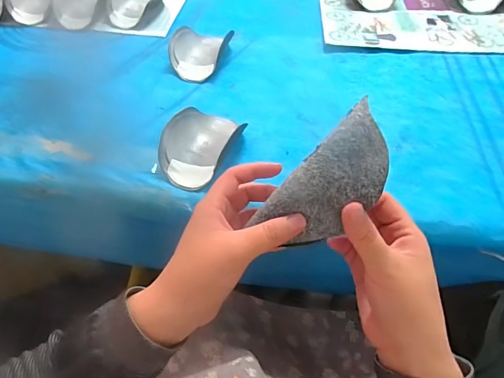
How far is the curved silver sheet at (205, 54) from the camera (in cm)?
70.2
